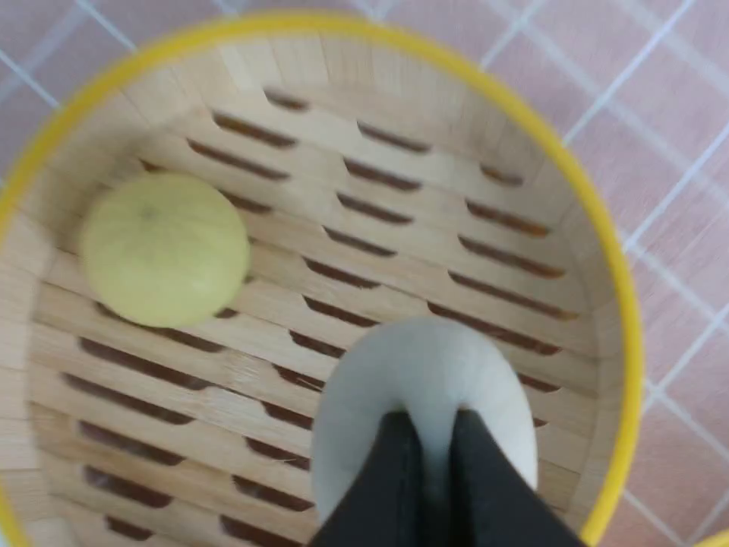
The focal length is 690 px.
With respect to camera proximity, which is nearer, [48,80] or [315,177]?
[315,177]

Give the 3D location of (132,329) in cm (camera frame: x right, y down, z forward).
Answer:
(-8.9, 2.2, 27.1)

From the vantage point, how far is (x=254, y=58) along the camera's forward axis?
257mm

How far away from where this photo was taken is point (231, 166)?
0.908ft

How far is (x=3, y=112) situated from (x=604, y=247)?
0.259 meters

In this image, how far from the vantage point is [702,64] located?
11.93 inches

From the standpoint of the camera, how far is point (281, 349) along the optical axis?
269mm

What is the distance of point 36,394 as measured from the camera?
26.3cm

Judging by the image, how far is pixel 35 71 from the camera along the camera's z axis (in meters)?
0.314

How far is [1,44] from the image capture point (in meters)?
0.316

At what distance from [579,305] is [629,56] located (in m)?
0.126

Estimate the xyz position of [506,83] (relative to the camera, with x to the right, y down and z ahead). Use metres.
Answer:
(0.063, -0.084, 0.305)

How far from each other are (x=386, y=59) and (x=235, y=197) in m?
0.080

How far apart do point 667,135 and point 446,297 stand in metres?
0.127

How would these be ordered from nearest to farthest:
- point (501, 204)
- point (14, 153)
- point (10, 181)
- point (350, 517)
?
point (350, 517) < point (10, 181) < point (501, 204) < point (14, 153)

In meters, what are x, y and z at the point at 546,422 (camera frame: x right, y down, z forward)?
(0.067, 0.055, 0.249)

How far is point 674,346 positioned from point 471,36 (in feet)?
0.533

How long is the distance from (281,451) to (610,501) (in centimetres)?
12.1

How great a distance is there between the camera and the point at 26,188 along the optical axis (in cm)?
25.0

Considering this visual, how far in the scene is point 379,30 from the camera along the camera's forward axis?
0.242m

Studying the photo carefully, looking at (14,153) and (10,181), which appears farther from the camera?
(14,153)

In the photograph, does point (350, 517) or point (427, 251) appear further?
point (427, 251)

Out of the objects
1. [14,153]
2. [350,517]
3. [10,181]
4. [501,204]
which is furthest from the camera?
[14,153]
